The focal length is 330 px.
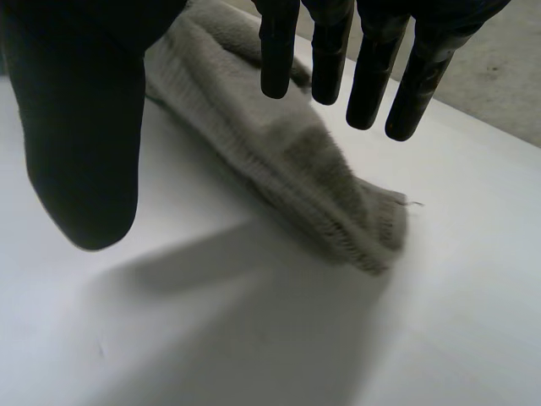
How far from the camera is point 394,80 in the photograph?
0.624m

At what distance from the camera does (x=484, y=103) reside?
1.811 ft

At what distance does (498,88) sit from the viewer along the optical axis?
1.755 ft

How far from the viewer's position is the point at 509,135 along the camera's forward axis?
20.57 inches

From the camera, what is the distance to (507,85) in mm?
525

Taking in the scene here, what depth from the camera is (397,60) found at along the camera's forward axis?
619 millimetres

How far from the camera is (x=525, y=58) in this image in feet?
1.650

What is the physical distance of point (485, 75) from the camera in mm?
541
